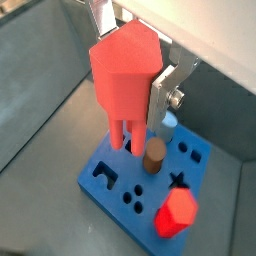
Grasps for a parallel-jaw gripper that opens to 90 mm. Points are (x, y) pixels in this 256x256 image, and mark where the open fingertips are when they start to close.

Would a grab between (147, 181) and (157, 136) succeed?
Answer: Yes

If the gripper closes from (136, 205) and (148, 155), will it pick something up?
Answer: No

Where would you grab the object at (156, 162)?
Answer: [[139, 150], [167, 165]]

